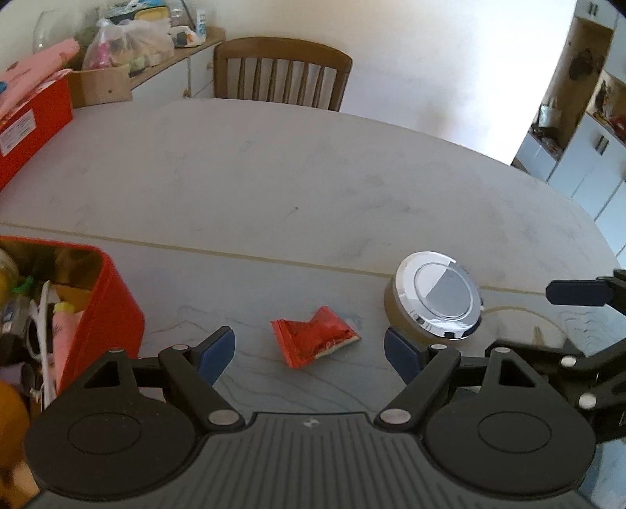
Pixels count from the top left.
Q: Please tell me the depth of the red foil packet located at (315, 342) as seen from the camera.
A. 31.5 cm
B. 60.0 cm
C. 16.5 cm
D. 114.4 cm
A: C
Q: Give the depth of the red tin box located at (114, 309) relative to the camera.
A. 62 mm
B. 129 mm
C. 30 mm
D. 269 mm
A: B
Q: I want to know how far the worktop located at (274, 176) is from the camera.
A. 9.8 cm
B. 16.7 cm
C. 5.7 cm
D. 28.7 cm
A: D
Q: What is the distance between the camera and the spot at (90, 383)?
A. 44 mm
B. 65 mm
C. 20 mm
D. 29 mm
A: B
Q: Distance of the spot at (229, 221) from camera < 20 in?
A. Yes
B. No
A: A
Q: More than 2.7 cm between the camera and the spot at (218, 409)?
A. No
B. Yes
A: B
